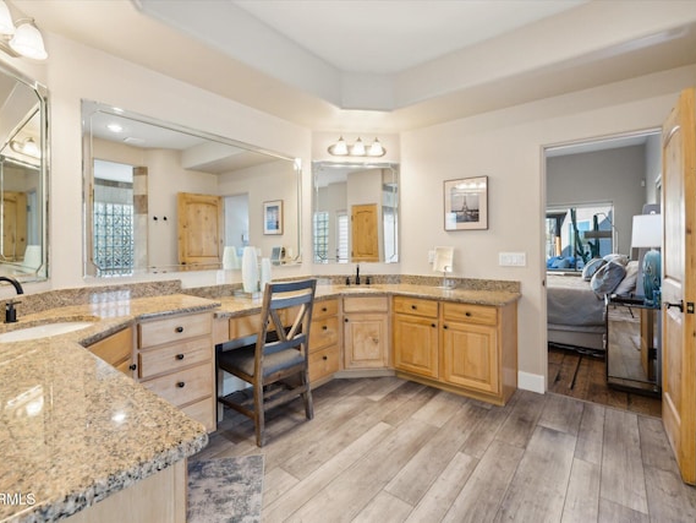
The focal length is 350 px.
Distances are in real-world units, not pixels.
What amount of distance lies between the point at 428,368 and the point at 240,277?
1804 millimetres

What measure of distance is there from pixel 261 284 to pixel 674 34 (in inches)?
123

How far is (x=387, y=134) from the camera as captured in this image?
3.73 m

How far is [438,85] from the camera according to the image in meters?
2.88

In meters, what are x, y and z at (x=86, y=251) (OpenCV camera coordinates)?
(-1.62, -0.06, 2.12)

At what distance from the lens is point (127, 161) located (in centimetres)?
230

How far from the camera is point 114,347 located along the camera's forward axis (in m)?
1.66

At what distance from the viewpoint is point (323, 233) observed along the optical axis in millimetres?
3592

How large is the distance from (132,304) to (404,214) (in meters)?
2.63

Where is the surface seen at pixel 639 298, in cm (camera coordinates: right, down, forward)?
(251, 32, 310)

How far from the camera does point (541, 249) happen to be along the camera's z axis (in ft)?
9.79

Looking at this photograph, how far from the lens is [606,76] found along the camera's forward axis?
2.57m

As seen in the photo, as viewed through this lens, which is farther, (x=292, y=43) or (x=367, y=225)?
(x=367, y=225)

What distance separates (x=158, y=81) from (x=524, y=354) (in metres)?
3.59

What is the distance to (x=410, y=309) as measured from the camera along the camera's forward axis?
3135mm

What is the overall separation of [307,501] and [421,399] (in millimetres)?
1389

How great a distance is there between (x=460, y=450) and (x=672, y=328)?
147 cm

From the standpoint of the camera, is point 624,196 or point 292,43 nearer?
point 292,43

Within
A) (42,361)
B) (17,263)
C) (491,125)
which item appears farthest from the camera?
(491,125)

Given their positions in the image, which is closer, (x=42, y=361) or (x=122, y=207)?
(x=42, y=361)

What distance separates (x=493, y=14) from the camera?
2354 mm

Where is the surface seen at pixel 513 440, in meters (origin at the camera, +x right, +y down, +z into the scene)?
(1.06, 1.15, 2.27)

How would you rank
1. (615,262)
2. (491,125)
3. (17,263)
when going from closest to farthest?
(17,263)
(491,125)
(615,262)
